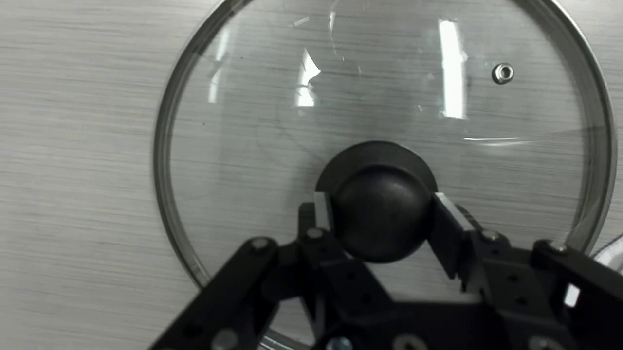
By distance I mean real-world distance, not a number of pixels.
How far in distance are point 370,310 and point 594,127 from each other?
181 mm

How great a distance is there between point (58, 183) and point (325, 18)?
0.192 m

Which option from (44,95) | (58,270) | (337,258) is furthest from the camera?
(58,270)

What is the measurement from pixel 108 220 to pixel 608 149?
0.293 meters

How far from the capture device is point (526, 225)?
20.8 centimetres

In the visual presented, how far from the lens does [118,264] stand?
235 mm

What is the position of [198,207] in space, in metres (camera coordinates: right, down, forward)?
(-0.070, 0.019, 0.222)

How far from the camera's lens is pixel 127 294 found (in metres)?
0.240

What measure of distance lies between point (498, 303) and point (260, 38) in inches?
6.55

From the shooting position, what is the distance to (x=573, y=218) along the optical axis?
20.4 centimetres

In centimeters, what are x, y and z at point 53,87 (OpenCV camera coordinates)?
(-15.2, -5.2, 21.0)

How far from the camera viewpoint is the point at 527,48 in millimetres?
183

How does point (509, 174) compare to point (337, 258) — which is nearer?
point (337, 258)

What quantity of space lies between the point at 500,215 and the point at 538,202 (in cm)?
2.1

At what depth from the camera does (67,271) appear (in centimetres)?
23.9

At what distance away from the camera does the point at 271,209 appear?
21.8 centimetres

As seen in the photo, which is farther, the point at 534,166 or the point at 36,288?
the point at 36,288

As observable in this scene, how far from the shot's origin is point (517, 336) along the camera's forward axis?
75 mm

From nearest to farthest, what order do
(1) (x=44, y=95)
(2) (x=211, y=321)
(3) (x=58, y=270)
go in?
(2) (x=211, y=321), (1) (x=44, y=95), (3) (x=58, y=270)

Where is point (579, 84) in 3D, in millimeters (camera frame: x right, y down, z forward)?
(139, -47, 185)

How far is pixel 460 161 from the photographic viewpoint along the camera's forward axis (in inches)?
7.91

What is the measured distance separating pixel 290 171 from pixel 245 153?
29 millimetres
